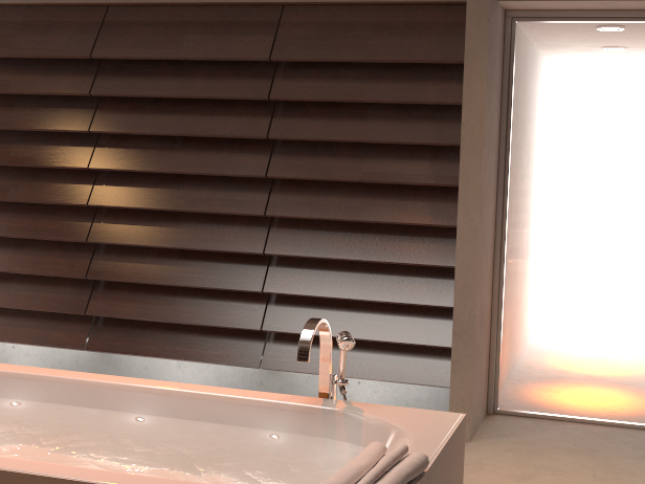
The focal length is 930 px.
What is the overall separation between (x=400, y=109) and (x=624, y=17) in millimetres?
1152

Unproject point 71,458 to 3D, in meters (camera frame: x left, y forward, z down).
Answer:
(0.67, 2.58, 0.58)

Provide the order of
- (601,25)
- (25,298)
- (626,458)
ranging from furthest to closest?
1. (25,298)
2. (601,25)
3. (626,458)

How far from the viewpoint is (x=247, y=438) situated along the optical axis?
9.13 ft

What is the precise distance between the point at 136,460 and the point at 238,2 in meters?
2.72

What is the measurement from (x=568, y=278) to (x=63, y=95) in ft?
9.15

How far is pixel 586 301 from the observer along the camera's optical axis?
4454 mm

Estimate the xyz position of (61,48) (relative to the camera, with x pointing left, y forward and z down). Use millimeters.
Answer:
(1349, 4896, -1003)

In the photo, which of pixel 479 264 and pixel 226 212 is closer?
pixel 479 264

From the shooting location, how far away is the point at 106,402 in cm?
306

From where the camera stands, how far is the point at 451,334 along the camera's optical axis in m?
4.35

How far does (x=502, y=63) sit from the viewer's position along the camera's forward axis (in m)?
4.44

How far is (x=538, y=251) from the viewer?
14.8ft

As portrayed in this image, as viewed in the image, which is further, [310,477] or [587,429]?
[587,429]

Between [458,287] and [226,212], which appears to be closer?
[458,287]

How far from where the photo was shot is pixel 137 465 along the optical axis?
2.53 meters

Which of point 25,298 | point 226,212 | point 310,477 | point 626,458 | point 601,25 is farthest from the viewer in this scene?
point 25,298

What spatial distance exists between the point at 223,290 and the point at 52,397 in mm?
1719

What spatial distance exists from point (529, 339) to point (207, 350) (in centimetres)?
161

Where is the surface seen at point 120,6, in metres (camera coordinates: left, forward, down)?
(1.05, 4.92, -1.23)

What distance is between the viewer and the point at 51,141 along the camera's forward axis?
5.01 meters

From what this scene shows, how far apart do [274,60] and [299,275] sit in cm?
105

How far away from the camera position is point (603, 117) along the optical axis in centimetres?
436
